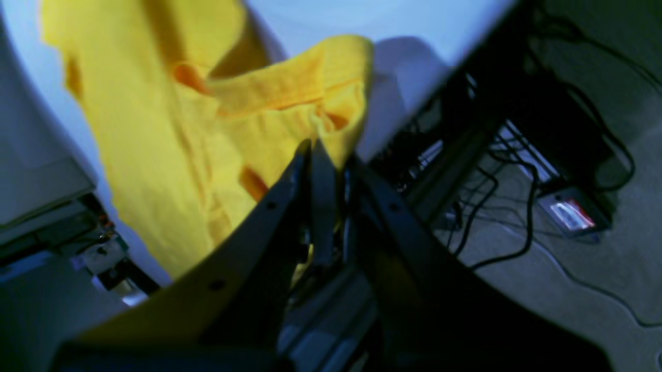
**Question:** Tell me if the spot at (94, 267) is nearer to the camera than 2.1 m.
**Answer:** Yep

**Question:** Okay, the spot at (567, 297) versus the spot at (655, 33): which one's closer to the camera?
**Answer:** spot at (655, 33)

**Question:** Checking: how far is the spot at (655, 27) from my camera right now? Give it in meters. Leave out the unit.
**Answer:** 0.507

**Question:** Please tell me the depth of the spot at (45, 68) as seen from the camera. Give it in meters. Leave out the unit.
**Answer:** 0.455

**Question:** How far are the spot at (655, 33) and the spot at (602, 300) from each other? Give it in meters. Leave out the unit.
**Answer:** 0.682

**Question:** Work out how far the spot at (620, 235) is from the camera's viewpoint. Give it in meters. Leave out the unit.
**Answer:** 0.686

